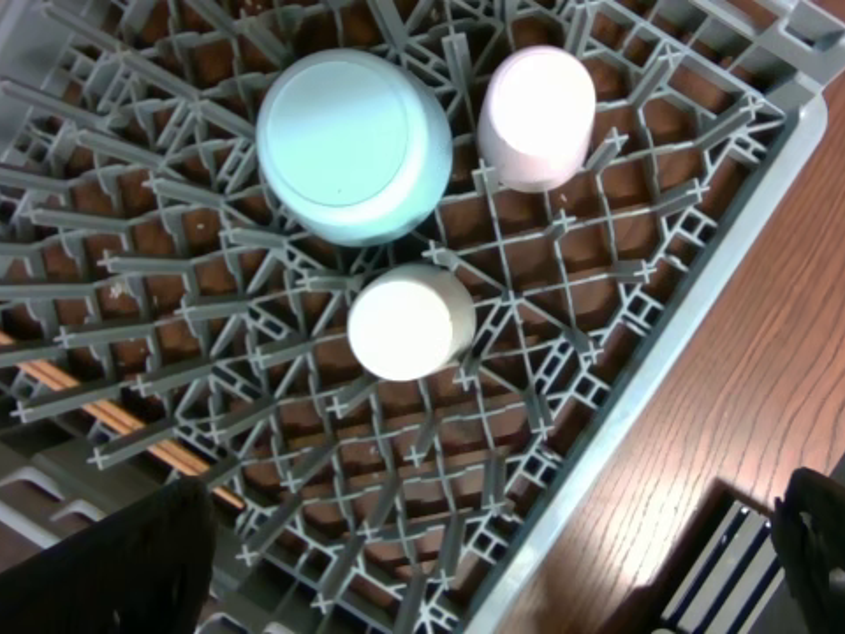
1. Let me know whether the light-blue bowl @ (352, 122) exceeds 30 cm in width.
no
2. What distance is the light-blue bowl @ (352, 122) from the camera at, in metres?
About 0.318 m.
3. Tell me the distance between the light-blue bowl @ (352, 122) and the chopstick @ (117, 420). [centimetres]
It's about 28.4 cm.
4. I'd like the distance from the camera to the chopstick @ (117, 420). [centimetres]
41.3 cm from the camera.
